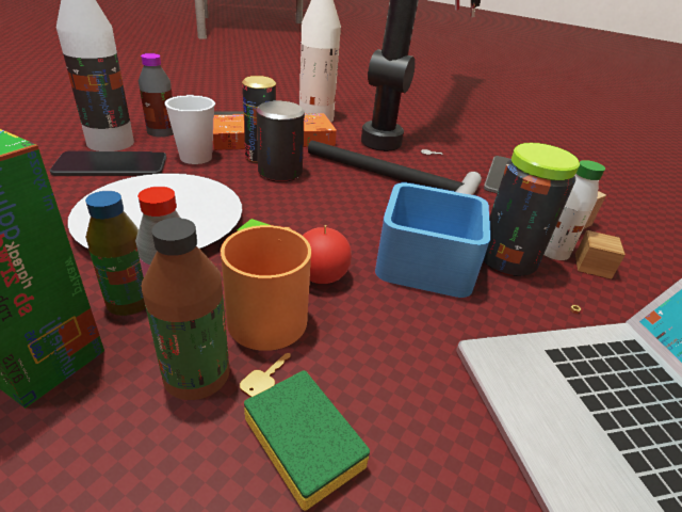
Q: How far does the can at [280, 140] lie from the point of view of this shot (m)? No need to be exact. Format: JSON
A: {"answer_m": 0.69}
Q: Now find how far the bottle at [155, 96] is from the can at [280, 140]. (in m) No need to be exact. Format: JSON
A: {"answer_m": 0.28}
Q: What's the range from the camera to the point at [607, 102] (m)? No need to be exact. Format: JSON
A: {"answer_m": 1.30}
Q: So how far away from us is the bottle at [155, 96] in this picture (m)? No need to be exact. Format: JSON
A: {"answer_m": 0.79}
